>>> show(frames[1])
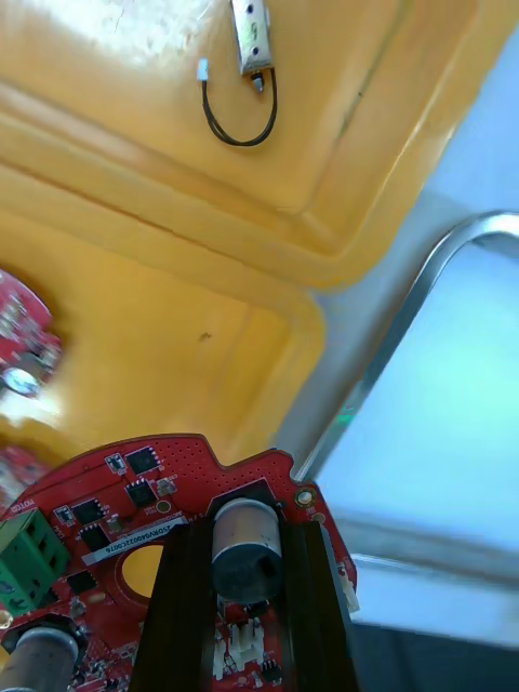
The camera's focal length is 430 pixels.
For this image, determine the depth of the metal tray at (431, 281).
0.226 m.
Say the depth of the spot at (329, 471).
0.307 m.
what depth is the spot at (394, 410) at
0.290 m.
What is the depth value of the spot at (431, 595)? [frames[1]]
0.395 m.
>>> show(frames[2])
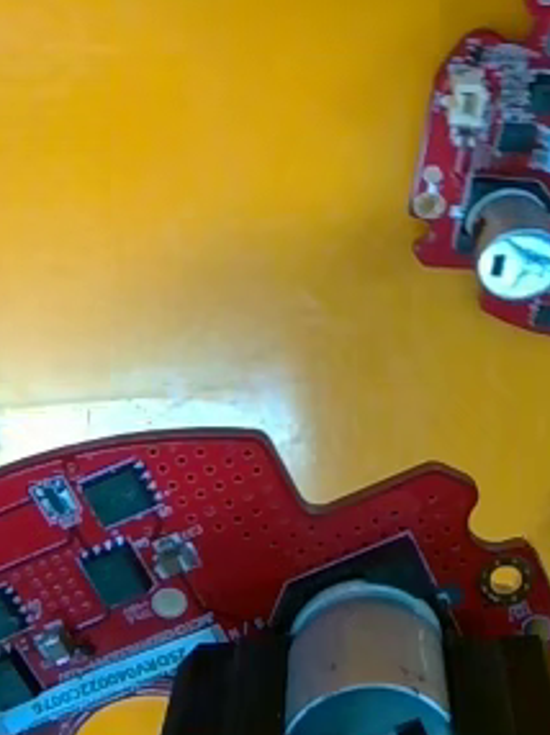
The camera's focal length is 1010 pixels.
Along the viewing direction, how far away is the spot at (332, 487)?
0.237 m.
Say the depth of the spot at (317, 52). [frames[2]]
0.179 m.
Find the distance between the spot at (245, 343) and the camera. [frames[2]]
0.215 m.
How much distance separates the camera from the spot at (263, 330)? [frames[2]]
0.213 m.
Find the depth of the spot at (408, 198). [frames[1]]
0.165 m.
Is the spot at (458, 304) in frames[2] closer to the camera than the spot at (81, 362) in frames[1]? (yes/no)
Yes.
